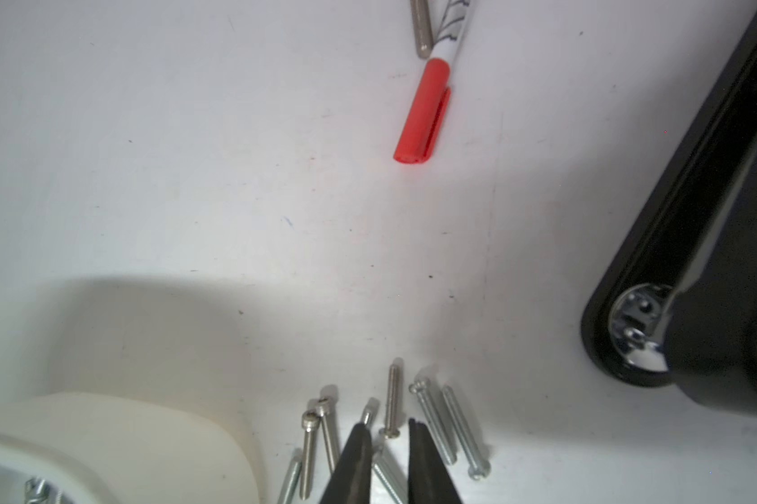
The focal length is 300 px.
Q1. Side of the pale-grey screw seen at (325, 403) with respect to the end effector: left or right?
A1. left

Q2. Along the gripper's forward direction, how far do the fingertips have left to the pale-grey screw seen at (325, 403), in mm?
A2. 31

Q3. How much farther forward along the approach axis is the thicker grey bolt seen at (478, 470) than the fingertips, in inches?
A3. 0.4

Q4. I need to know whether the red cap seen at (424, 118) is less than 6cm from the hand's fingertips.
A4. No

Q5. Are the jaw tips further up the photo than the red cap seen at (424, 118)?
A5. No

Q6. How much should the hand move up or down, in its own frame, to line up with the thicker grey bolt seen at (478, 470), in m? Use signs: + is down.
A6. 0.032

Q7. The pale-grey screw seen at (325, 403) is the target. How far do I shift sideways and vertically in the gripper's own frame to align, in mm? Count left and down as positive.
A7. [25, 21]

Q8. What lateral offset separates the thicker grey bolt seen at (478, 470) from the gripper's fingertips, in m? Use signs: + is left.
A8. -0.038

